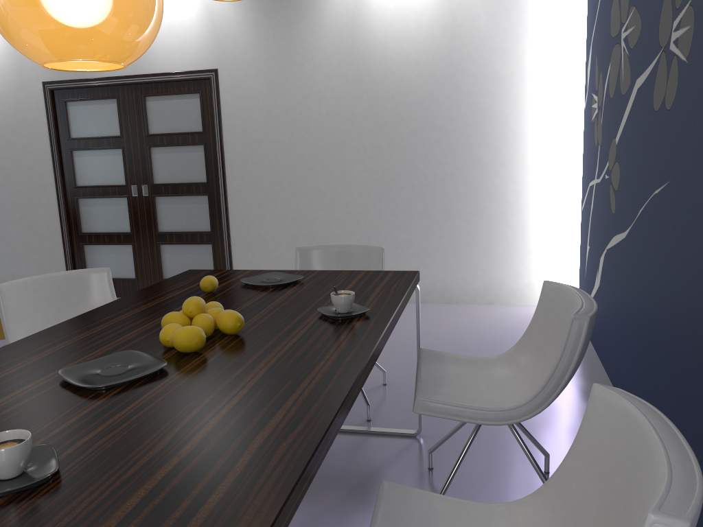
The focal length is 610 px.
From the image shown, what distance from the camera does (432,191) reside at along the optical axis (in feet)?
16.6

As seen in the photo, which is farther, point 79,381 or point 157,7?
point 79,381

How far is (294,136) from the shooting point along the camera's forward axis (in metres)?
5.22

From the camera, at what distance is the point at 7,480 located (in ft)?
3.44

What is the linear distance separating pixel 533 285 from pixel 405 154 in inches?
59.4

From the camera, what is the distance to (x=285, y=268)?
215 inches

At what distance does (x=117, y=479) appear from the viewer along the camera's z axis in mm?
1049

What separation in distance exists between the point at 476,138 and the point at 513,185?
0.48 metres

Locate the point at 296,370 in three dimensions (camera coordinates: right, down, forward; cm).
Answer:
(-14, 27, 153)

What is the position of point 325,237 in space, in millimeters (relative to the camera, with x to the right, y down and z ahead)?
(-232, -226, 5334)

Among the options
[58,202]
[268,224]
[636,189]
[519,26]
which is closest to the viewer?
[636,189]

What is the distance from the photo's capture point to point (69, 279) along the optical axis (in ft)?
9.61

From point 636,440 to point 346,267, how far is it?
2353mm

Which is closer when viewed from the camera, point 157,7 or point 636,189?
point 157,7

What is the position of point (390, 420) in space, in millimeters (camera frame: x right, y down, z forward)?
(195, 779, 3012)

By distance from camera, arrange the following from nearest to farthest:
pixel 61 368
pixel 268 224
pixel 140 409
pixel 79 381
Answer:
pixel 140 409 → pixel 79 381 → pixel 61 368 → pixel 268 224

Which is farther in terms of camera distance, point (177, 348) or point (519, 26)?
point (519, 26)

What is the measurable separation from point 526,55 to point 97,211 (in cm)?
411

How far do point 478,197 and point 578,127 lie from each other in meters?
0.92

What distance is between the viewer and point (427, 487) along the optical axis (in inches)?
94.9

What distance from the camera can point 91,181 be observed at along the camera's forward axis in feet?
19.0

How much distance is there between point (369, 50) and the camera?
4949 mm

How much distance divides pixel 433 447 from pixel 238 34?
401 centimetres
